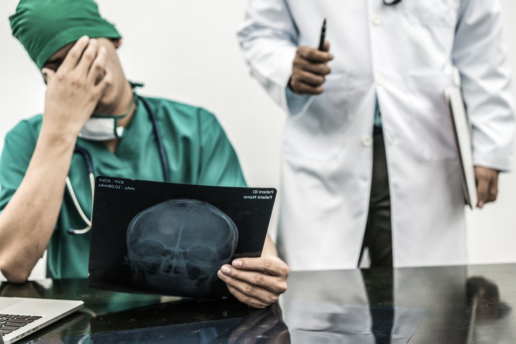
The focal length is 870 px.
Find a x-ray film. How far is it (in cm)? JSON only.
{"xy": [173, 235], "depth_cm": 130.2}
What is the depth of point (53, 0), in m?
1.647
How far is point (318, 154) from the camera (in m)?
1.847
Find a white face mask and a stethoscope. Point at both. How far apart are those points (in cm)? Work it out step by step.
White face mask: pixel (106, 124), depth ≈ 167.8 cm
Stethoscope: pixel (91, 168), depth ≈ 164.9 cm
Difference in the image plane ≈ 9.0 cm
Depth difference = 167.8 - 164.9 = 2.9 cm
Total distance = sqrt(difference in the image plane^2 + depth difference^2) = sqrt(9.0^2 + 2.9^2) = 9.5 cm
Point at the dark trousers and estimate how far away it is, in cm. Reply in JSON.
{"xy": [379, 208], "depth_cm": 187.6}
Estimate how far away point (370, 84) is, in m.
1.831
